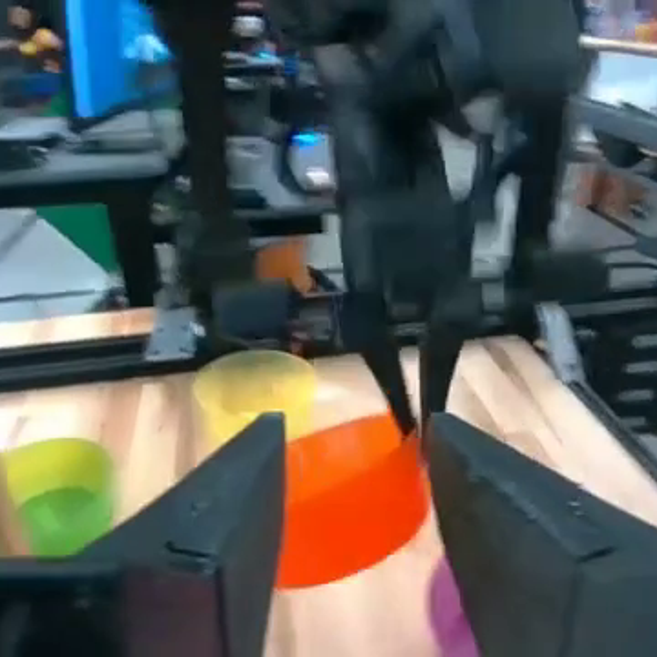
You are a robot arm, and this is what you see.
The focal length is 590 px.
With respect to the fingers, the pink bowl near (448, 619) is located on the right.
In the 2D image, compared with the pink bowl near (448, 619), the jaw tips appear higher.
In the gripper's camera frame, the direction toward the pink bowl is down.
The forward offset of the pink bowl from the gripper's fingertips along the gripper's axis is 19 centimeters.
